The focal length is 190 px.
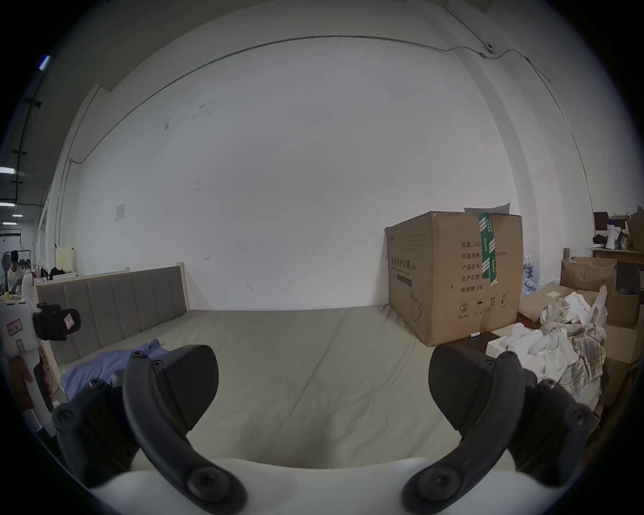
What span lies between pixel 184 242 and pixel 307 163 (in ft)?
3.706

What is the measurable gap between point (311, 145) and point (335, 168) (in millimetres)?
256

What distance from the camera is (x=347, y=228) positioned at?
47.64 inches

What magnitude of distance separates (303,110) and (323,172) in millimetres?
586

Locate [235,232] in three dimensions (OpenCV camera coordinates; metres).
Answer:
(-0.606, -0.180, 1.251)

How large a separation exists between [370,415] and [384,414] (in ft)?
0.112

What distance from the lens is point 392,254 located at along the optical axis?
1.085m

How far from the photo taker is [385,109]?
3.714ft

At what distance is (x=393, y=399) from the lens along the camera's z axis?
37.4 cm

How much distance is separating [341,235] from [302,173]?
1.631 feet

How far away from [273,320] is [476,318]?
102.5 cm

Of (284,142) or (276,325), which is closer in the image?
(276,325)

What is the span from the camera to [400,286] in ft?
3.113

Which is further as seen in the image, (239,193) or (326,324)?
(239,193)

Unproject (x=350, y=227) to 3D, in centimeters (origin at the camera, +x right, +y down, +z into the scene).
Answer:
(18.2, -19.3, 120.9)

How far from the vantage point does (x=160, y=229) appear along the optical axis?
4.181 feet

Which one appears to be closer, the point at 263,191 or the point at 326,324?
the point at 326,324

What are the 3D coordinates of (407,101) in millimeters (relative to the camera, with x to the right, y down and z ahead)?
(702, -1275, 1107)

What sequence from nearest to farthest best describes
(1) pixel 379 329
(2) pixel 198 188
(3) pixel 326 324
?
(1) pixel 379 329 < (3) pixel 326 324 < (2) pixel 198 188

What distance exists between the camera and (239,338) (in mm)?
791

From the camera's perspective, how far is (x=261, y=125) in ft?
3.959

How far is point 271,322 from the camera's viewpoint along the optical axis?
1018mm

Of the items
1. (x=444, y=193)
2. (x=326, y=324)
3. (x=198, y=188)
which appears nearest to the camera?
(x=326, y=324)
